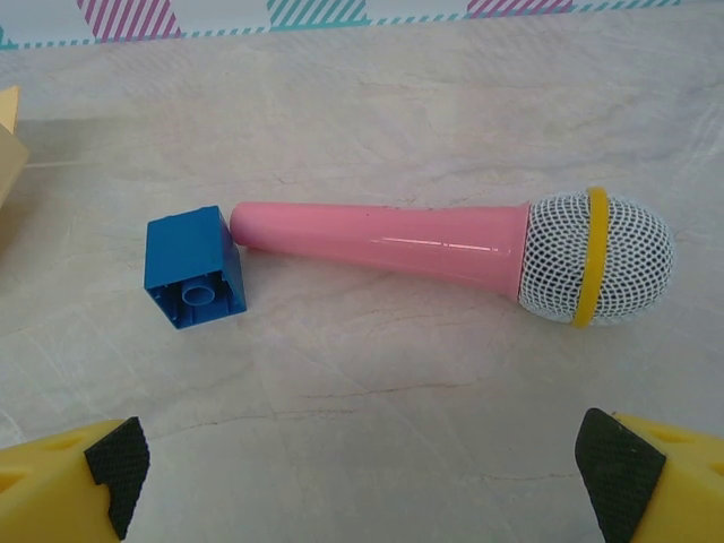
Of right or left, which half of the picture lacks the blue brick located at (195, 265)?
Answer:
right
One person says the pink toy microphone is left of the blue brick located at (195, 265) in the camera view; another says right. Which word did the correct person use: left or right?
Answer:
right
